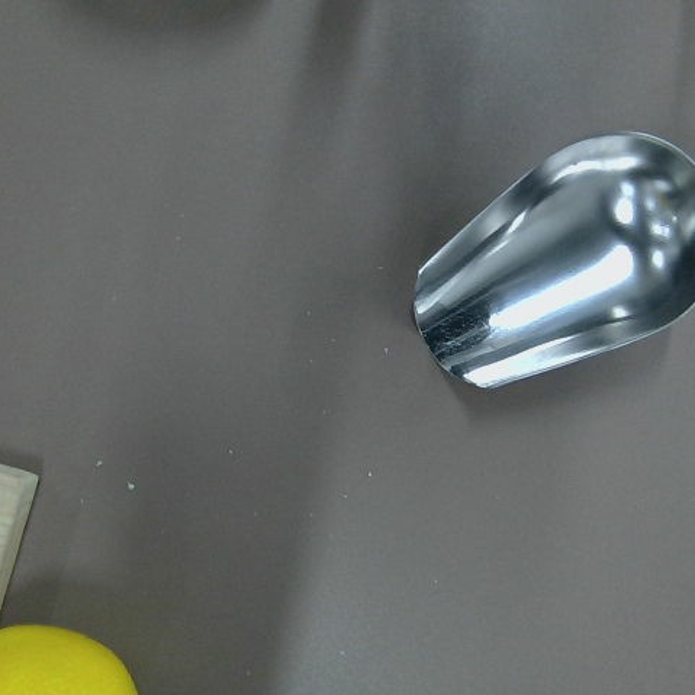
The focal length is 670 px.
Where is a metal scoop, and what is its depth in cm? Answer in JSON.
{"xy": [598, 250], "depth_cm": 32.8}
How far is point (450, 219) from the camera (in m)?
0.351
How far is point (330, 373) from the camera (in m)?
0.342
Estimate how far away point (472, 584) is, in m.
0.334
